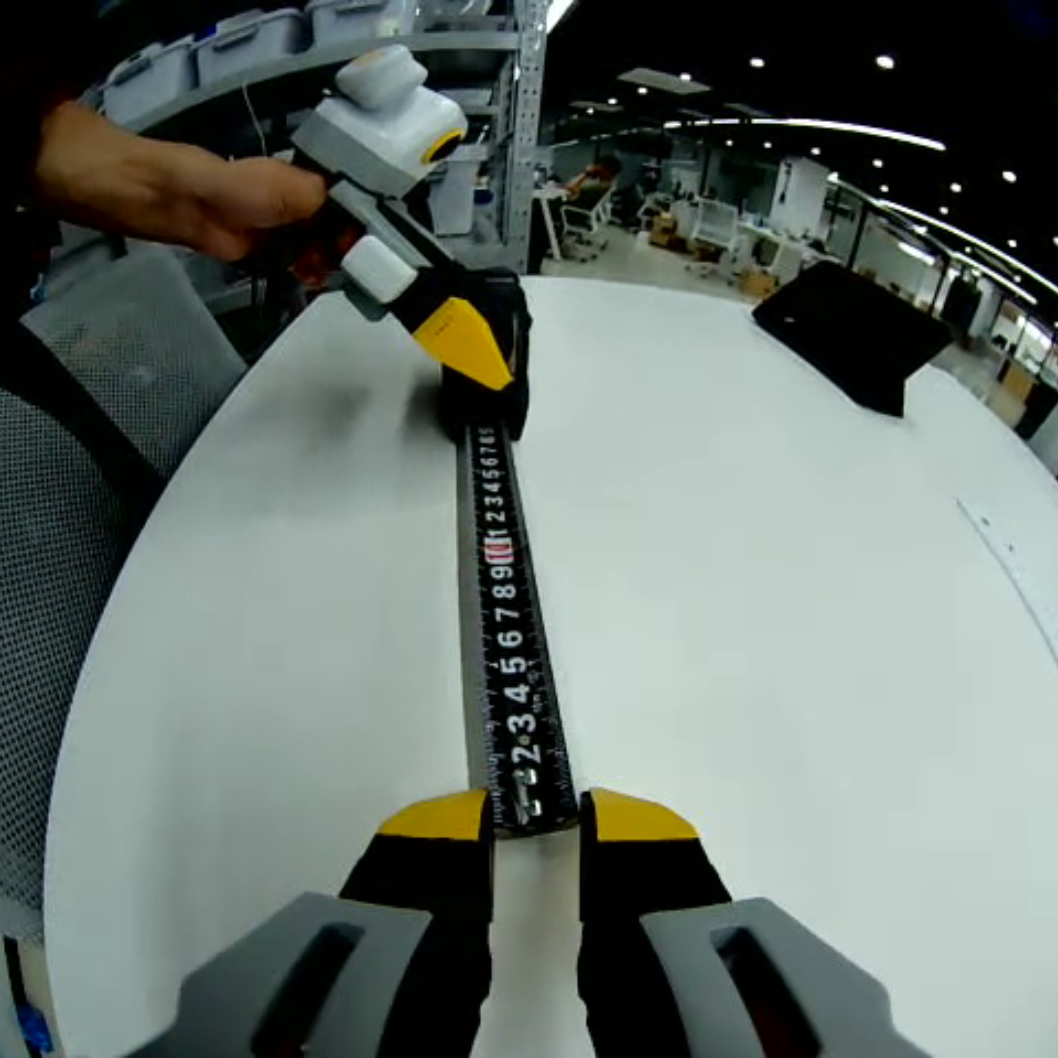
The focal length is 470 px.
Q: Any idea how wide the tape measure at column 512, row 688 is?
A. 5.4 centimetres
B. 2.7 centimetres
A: B
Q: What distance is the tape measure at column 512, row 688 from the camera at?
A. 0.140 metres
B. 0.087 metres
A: A
